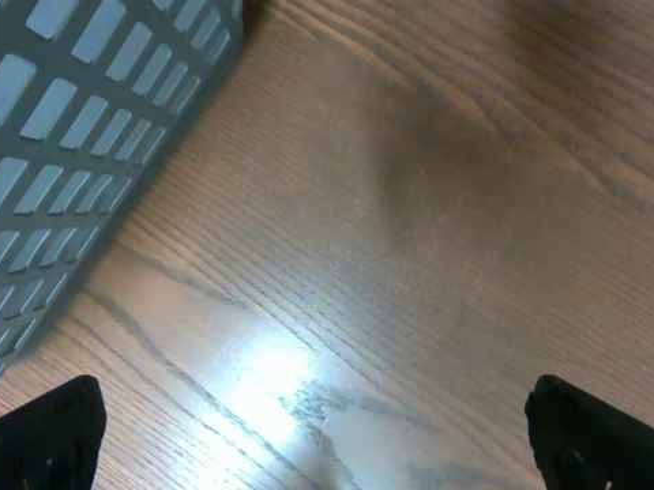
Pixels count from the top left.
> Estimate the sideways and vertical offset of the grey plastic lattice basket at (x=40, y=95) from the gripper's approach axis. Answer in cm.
9.9 cm to the left, then 5.1 cm up
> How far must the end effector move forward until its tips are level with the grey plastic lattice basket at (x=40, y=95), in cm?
9.9 cm
